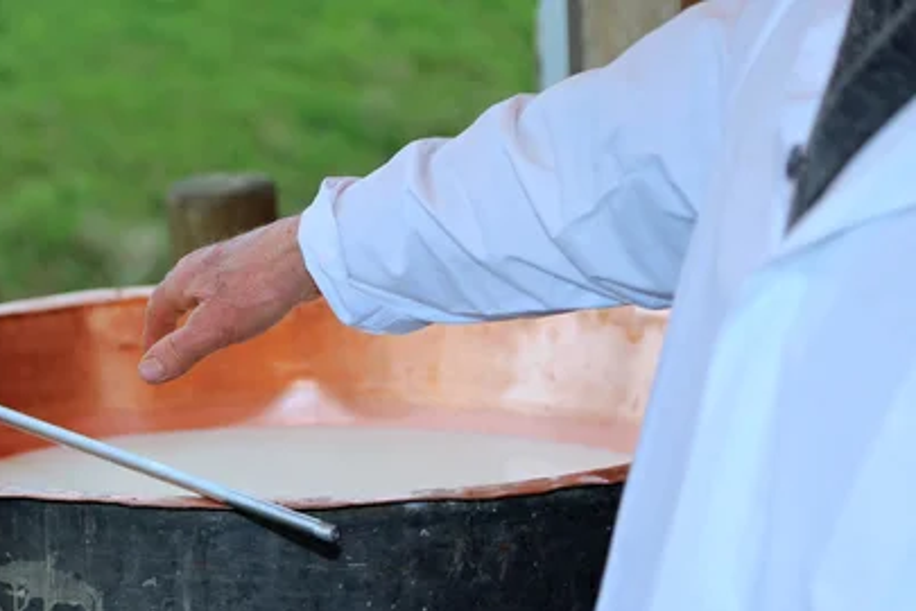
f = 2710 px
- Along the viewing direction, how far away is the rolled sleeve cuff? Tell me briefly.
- Roughly 2.03 m from the viewpoint.
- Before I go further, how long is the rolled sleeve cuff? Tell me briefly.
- It's 0.11 m long.
